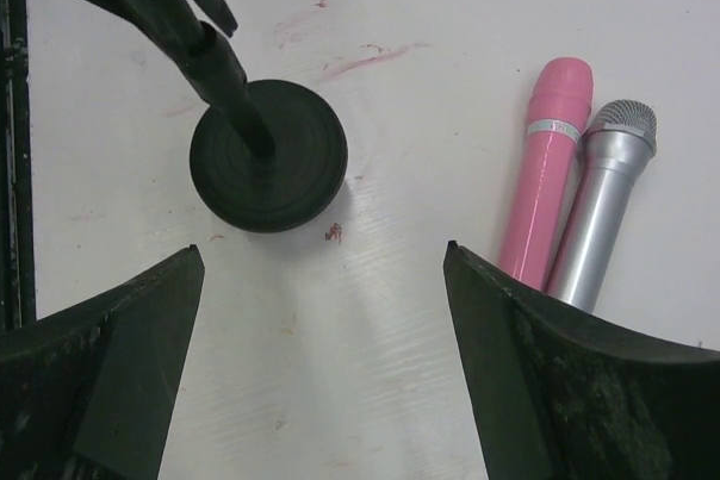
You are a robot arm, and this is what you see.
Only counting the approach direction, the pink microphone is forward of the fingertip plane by 0.202m.
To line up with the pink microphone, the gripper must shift right.
